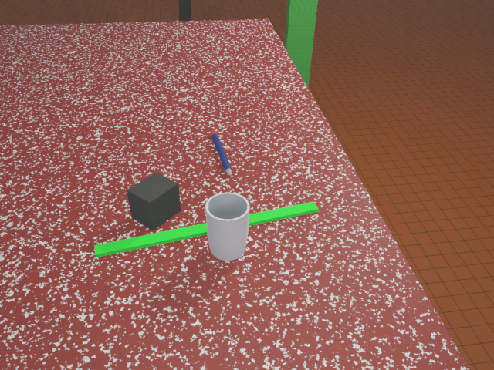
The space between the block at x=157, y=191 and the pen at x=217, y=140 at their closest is 91 mm.
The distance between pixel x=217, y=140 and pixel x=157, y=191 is 186 mm.
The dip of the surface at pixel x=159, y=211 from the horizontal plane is 90 degrees.
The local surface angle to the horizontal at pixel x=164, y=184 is 0 degrees.
